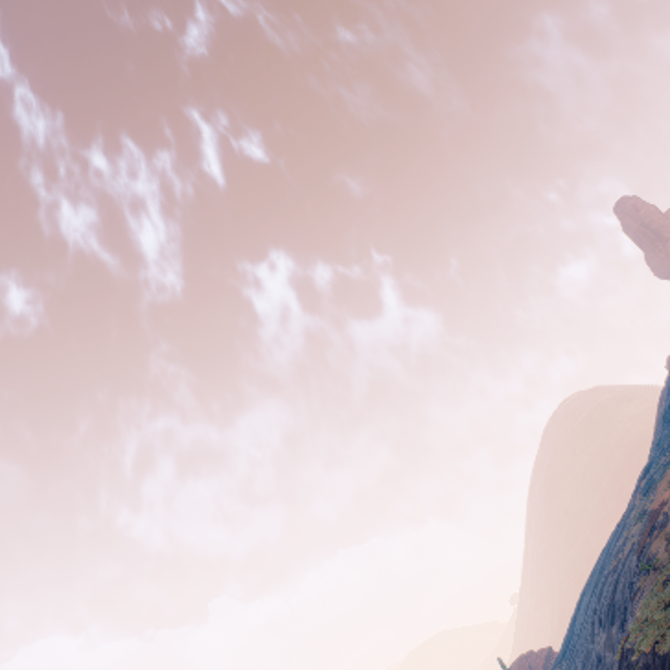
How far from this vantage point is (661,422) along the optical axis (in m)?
61.2

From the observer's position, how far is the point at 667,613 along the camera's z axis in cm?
1568

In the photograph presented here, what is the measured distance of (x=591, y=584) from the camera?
2117 inches

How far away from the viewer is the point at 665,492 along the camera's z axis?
95.1 feet

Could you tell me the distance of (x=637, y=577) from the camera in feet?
81.4

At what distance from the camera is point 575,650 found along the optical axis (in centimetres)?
4746

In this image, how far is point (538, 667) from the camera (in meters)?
67.4
